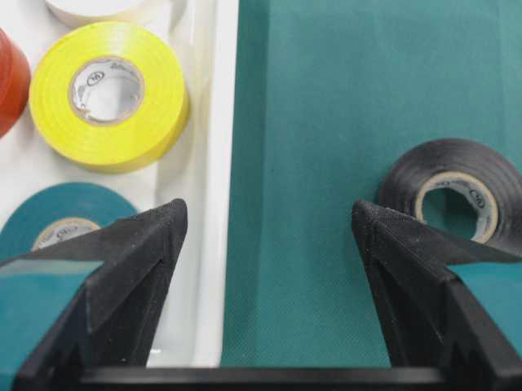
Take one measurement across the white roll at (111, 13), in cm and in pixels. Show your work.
True span ≈ 5.2 cm
Edge pixels: (54, 13), (154, 13)
Span in the image = 154 - 54 = 100 px
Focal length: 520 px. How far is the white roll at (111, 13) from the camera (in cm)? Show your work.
Depth = focal length * true span / span in the image = 520 * 5.2 / 100 = 27.0 cm
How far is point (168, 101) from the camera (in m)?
0.249
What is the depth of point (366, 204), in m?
0.153
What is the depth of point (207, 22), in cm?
27.3
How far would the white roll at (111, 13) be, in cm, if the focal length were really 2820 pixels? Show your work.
Depth = focal length * true span / span in the image = 2820 * 5.2 / 100 = 146.6 cm
